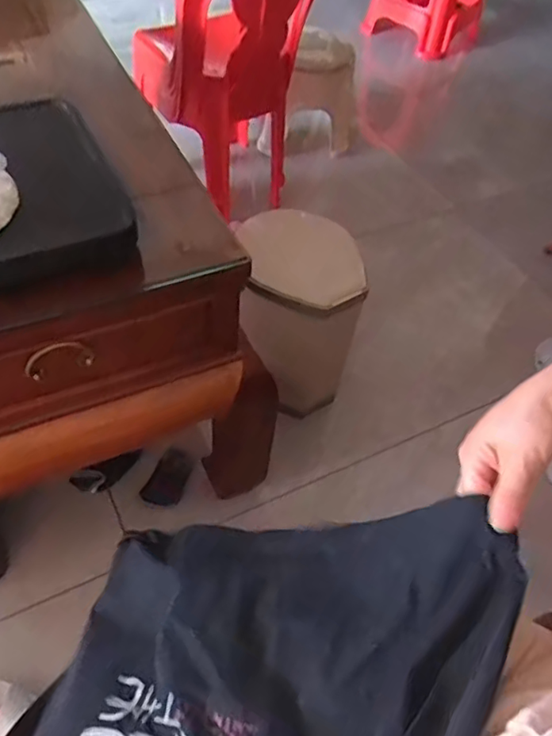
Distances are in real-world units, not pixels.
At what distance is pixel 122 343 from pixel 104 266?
0.109 m

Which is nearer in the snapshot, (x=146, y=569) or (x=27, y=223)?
(x=146, y=569)

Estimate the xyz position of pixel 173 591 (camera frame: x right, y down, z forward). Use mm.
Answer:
(-90, 195, 502)

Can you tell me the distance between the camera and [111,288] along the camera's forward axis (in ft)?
2.206

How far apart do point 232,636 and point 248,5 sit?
1210mm

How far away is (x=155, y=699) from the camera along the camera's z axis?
0.431 m

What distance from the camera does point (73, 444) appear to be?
75.5 centimetres

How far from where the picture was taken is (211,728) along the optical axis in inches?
15.97

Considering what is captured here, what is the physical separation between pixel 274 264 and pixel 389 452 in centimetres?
44.0

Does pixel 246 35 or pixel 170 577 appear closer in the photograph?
pixel 170 577

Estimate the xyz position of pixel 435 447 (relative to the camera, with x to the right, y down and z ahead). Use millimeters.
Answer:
(323, 162, 1166)

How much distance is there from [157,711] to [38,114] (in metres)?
0.671

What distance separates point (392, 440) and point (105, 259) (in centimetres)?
74.8

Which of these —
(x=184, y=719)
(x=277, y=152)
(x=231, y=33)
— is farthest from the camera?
(x=277, y=152)

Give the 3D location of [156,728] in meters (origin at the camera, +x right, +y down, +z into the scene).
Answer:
(-0.085, 0.257, 0.409)

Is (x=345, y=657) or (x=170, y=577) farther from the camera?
(x=170, y=577)

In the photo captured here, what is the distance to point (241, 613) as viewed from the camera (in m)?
0.471

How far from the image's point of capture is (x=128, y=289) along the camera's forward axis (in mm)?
683

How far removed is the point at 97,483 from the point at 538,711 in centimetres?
88.4

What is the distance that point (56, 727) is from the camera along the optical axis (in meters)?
0.434

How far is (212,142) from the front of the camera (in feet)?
4.675

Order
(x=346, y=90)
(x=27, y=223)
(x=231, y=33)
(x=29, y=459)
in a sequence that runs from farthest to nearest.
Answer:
(x=346, y=90) > (x=231, y=33) > (x=29, y=459) > (x=27, y=223)

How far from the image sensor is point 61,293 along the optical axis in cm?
65.2
